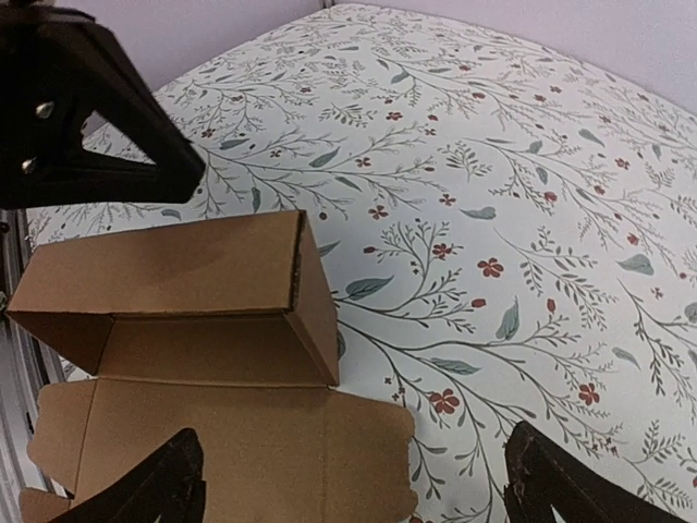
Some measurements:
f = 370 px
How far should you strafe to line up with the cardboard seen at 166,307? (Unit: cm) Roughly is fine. 8 cm left
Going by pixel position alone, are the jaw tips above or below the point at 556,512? above
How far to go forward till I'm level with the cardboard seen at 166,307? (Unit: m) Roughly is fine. 0.05 m
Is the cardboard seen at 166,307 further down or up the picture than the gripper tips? up
